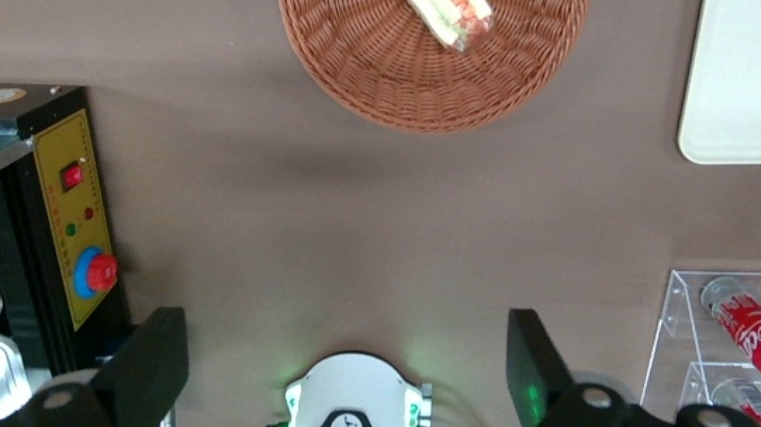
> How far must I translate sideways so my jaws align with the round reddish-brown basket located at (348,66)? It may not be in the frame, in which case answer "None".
Left 31 mm
